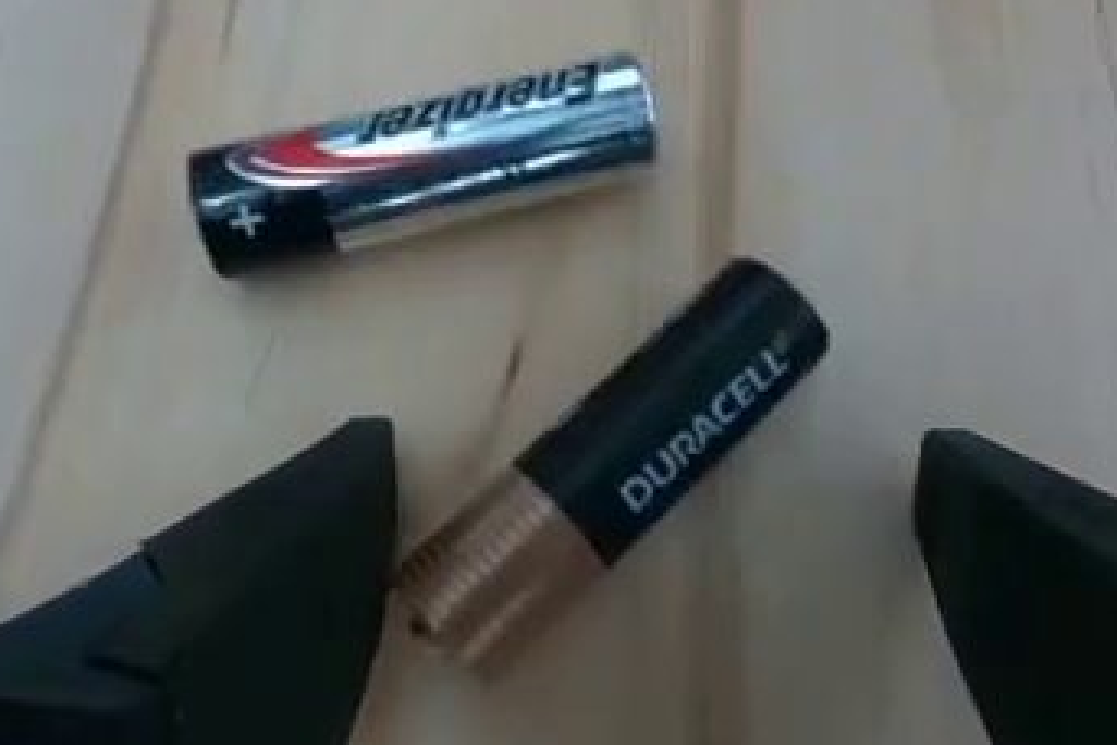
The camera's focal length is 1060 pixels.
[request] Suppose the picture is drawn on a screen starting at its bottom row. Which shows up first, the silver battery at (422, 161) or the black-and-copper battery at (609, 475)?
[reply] the black-and-copper battery
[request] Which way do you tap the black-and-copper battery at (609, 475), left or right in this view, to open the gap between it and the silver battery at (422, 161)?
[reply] right
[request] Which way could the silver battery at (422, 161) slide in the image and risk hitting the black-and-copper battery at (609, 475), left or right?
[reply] right
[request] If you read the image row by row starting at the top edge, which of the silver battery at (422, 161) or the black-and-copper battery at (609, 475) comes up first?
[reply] the silver battery
